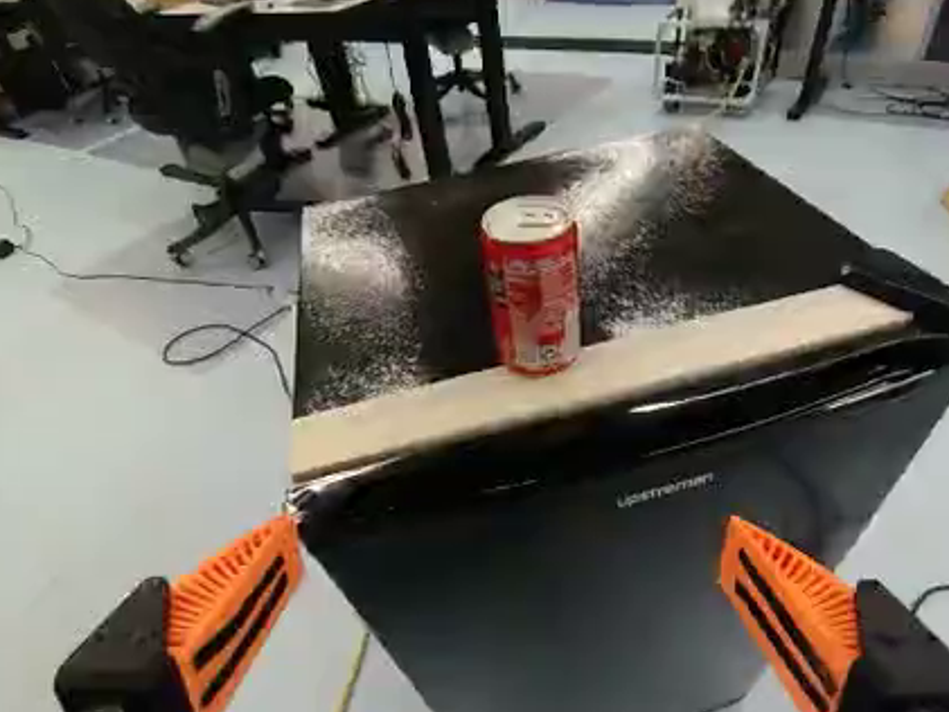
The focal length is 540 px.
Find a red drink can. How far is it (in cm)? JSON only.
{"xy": [530, 285], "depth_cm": 31.0}
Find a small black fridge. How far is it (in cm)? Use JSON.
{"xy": [544, 609], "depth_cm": 45.7}
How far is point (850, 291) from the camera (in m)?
0.39
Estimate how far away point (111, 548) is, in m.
1.26
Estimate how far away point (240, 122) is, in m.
1.78
